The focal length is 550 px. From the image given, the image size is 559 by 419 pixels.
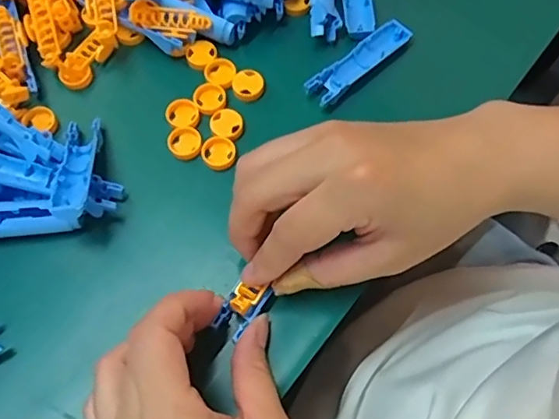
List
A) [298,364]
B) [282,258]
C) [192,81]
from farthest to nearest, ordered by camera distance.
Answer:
[192,81] > [298,364] > [282,258]

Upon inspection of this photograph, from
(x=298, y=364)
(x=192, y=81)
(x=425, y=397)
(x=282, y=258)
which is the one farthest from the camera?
(x=192, y=81)

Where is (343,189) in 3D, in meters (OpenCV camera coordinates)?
(0.026, -0.008, 0.231)

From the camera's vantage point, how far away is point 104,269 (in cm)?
30.5

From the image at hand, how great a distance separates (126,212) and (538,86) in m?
1.162

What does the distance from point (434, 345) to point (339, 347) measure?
0.240 feet

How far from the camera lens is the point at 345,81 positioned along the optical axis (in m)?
0.346

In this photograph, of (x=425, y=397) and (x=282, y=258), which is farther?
(x=425, y=397)

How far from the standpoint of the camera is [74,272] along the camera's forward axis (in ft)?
0.996

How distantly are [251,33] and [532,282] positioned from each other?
0.252 meters

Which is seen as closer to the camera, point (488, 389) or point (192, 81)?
point (488, 389)

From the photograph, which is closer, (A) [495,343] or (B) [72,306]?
(B) [72,306]

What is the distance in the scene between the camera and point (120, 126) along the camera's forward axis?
34.2 cm

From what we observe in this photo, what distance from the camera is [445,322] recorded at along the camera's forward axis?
1.186 feet

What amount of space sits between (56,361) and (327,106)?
0.209m

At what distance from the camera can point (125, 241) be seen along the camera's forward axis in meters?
0.314

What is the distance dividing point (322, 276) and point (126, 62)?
201mm

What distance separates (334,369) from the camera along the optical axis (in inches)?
15.04

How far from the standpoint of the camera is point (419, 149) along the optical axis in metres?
0.244

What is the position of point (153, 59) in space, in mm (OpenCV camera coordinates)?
(-84, -100, 365)

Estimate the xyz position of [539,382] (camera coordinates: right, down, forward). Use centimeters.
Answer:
(13.4, 8.9, 29.0)

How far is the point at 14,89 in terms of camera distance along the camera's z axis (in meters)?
0.318

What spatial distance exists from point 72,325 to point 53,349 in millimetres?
15
